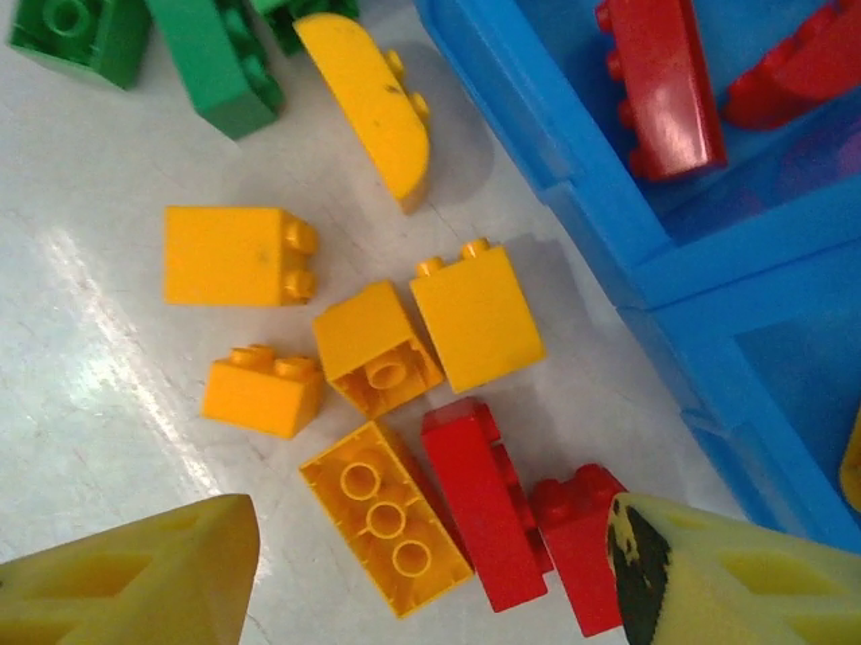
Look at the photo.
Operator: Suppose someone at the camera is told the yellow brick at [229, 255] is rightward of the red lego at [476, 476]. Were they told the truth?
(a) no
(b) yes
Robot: a
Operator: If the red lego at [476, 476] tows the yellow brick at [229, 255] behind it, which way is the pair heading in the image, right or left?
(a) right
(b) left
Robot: a
